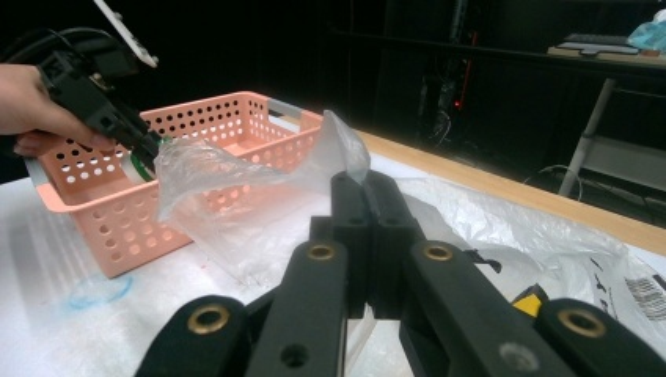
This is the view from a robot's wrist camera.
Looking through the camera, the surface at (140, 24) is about 92.9 centimeters away.
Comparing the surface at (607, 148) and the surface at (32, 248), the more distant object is the surface at (607, 148).
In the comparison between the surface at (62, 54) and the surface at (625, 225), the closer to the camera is the surface at (62, 54).
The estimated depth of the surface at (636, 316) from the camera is 26.1 centimeters.
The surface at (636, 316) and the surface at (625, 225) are 18.1 centimeters apart.
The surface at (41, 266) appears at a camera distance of 32.0 centimeters.
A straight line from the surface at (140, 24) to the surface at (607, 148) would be 170.6 centimeters long.
